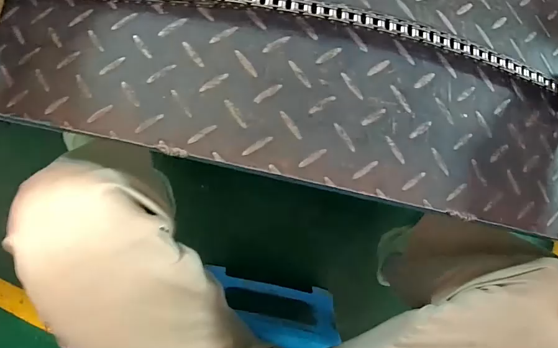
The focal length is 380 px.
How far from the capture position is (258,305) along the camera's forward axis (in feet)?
2.605

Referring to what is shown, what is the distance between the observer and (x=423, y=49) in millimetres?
279

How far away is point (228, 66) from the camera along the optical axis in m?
0.268

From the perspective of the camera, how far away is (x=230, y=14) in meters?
0.270

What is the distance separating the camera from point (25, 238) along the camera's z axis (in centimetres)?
23.0

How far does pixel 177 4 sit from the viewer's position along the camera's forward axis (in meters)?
0.264

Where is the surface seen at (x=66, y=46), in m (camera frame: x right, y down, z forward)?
(-0.166, -0.105, 0.260)

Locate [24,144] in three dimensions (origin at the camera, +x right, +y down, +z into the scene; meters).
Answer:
(-0.662, -0.076, 0.841)

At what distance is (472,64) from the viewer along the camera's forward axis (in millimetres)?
284

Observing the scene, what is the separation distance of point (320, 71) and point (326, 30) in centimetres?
3.4

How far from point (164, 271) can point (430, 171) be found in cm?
22.2

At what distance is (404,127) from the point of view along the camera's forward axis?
0.275 m

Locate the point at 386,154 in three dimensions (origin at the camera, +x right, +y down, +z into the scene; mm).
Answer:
(80, -13, 273)

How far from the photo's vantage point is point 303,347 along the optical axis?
1.899 ft
